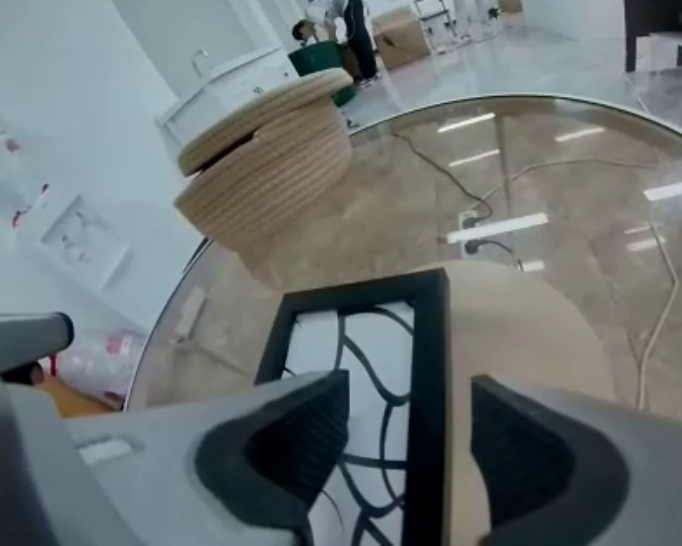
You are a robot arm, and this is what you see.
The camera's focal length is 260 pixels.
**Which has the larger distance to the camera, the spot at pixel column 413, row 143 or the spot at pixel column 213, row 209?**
My answer is the spot at pixel column 413, row 143.

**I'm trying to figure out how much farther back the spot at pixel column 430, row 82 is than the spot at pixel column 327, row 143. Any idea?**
Estimated 144.9 centimetres.

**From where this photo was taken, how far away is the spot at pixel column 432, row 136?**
It's about 31.4 centimetres away.

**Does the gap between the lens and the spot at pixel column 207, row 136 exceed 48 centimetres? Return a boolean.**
false

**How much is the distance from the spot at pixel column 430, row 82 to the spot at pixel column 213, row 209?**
Somewhere around 221.8 centimetres.

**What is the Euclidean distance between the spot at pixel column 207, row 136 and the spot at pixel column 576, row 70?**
That's roughly 195.4 centimetres.

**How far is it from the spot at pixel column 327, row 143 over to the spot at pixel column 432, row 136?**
Looks like 15.5 centimetres.

